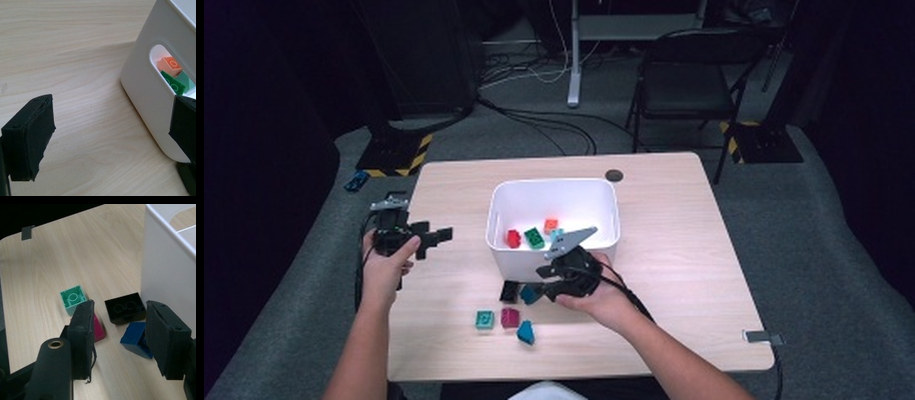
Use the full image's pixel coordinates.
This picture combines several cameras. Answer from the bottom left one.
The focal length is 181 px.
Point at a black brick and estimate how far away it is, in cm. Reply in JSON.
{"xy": [125, 307], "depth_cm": 23.9}
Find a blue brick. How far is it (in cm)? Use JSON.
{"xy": [134, 337], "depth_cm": 20.8}
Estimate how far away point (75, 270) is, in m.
0.313
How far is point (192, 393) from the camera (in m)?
0.066
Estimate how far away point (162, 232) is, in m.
0.125
